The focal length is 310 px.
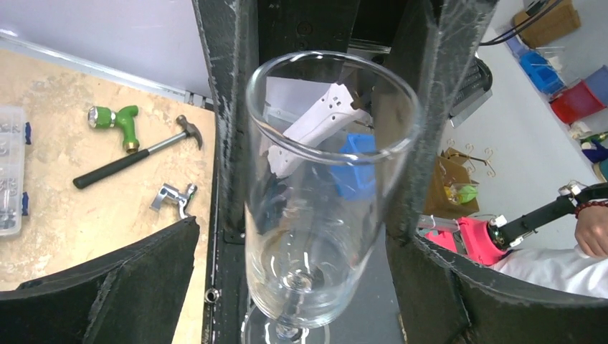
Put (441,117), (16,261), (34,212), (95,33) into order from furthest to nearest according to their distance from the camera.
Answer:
(95,33)
(34,212)
(16,261)
(441,117)

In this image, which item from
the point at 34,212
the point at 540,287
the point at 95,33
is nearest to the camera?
the point at 540,287

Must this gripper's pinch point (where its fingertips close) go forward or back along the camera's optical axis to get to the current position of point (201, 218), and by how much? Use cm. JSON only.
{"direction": "forward", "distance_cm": 43.2}

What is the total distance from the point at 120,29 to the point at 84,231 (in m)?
0.41

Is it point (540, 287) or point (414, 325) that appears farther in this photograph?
point (414, 325)

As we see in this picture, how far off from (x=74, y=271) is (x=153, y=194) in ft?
1.71

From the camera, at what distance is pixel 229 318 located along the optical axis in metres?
0.52

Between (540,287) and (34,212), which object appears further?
(34,212)

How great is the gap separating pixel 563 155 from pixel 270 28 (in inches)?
98.38

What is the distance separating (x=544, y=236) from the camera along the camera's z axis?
5.033ft

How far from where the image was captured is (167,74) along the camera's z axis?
714mm

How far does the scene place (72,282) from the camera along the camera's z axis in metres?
0.07

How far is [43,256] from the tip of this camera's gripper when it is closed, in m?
0.47

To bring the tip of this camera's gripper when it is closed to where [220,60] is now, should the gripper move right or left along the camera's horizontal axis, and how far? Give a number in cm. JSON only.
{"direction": "left", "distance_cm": 1.7}

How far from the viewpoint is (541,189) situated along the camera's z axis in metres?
2.03

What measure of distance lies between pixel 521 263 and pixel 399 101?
0.97 meters

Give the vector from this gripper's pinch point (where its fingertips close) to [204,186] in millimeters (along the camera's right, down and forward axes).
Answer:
(-201, 0, 468)

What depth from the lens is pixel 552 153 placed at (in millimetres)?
2027

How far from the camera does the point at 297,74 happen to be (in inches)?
3.75

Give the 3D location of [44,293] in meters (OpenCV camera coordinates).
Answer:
(-0.055, 0.025, 0.063)

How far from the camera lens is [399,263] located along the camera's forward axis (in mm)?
126

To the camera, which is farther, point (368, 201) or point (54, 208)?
point (54, 208)

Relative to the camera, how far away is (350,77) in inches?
3.86

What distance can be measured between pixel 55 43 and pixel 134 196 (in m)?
0.38

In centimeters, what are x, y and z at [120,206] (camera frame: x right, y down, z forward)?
(-31.7, 5.3, 51.5)

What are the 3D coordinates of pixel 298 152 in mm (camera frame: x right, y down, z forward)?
(-3, -6, 78)

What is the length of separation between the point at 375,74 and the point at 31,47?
0.77 m
